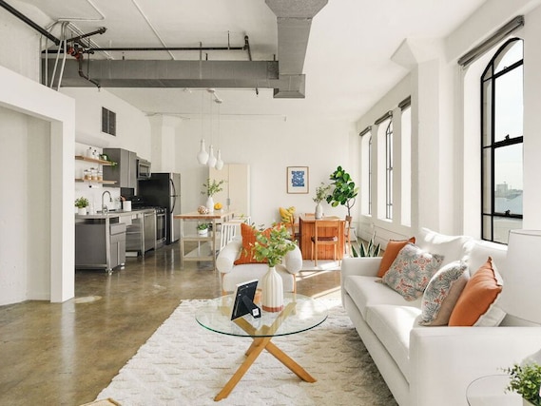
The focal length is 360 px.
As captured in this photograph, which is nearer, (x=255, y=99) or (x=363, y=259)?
(x=363, y=259)

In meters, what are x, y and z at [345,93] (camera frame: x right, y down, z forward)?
(1.46, -2.12, 6.97)

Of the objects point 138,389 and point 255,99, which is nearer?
point 138,389

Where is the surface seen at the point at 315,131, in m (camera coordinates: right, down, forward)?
(1.20, -1.92, 9.69)

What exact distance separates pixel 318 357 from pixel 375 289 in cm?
72

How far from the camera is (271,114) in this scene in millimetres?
8972

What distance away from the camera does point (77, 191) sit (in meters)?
6.20

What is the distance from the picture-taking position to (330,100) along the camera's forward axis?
750 cm

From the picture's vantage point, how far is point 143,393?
2335 millimetres

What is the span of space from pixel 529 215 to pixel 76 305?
4.66 m

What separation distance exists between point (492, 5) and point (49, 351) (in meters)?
5.01

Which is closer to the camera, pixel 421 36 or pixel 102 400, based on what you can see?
pixel 102 400

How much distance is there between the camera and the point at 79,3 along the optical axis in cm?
378

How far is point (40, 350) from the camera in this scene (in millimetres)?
3004

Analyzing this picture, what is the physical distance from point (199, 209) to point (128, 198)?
2710 millimetres

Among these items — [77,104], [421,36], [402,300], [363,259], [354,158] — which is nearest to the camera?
[402,300]

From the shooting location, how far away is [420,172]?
176 inches

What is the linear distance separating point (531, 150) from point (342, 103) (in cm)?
509

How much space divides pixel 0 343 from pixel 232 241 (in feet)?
7.54

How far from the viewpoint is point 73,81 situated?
4811mm

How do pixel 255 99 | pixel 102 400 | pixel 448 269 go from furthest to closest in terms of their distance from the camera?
pixel 255 99, pixel 448 269, pixel 102 400

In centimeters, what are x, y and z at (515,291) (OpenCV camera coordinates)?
(95, 34, 137)

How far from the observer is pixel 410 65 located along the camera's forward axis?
470 cm
